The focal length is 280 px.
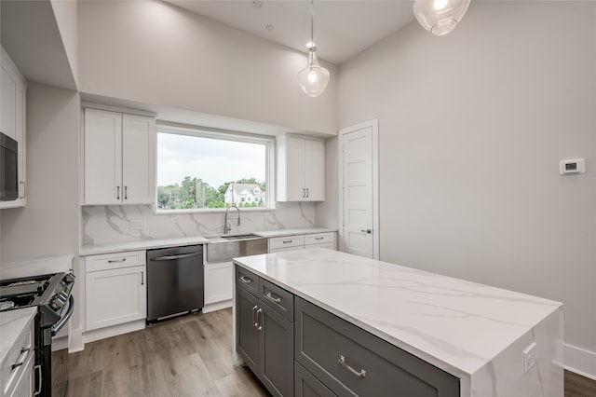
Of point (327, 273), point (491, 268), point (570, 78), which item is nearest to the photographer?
point (327, 273)

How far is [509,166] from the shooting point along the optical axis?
2582 mm

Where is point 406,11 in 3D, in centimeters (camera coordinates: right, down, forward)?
(128, -221, 330)

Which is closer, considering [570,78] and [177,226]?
[570,78]

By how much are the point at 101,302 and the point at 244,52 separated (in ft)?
10.9

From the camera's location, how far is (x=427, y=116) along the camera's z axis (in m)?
3.27

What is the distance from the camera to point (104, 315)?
2775mm

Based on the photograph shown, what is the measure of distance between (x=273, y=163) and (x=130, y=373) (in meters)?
3.31

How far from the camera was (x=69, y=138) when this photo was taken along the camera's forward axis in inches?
103

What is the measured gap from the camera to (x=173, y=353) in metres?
2.51

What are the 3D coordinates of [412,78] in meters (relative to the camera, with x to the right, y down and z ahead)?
(1.41, -1.48, 3.44)

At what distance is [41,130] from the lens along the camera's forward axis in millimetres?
2506

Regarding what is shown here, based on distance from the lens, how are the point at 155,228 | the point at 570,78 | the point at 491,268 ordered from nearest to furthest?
the point at 570,78 → the point at 491,268 → the point at 155,228

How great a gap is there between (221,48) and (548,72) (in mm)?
3358

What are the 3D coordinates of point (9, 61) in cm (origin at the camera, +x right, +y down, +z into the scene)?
(-209, -100, 203)

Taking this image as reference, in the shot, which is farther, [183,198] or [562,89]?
[183,198]

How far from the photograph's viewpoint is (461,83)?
2939 mm

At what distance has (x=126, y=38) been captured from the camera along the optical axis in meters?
2.89

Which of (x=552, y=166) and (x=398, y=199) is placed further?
(x=398, y=199)

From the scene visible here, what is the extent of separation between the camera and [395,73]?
12.0ft

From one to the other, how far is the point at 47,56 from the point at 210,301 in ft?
9.22

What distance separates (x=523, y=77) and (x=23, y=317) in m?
3.80

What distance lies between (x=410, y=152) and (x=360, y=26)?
1.74 metres
